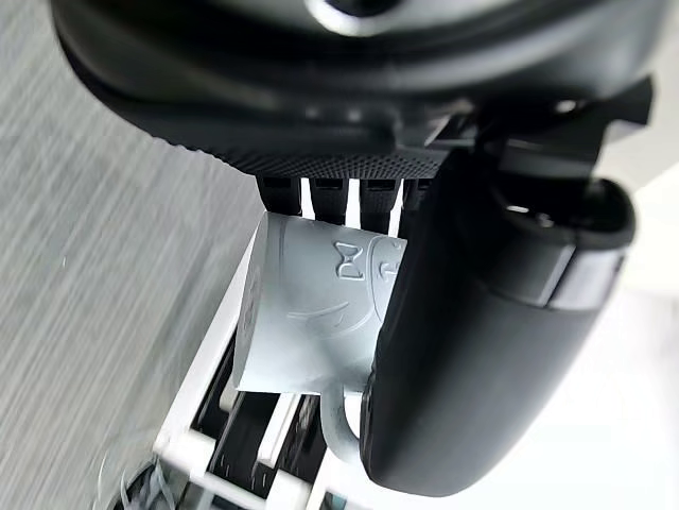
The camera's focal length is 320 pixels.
[request] From the camera's point of view, is point column 459, row 453 more than 4 cm away? Write 1 for yes and 0 for no.
[reply] 1
[request] What's the depth of point column 517, row 18 in this frame? Reply in plain English.
[reply] Point column 517, row 18 sits 3.8 cm from the camera.
[request] As seen in the photo, which lies farther from the camera: point column 330, row 305 or point column 498, row 447? Reply in plain English.
[reply] Between point column 330, row 305 and point column 498, row 447, the object deeper in the scene is point column 330, row 305.
[request] What's the front-to-back distance from point column 451, row 362 to point column 303, row 292, relative to the camera? Reply in plain English.
[reply] Subtracting the depth of point column 451, row 362 from that of point column 303, row 292 gives 6.0 cm.
[request] What's the depth to point column 383, row 158? Reply in plain English.
[reply] The estimated depth of point column 383, row 158 from the camera is 6.9 cm.
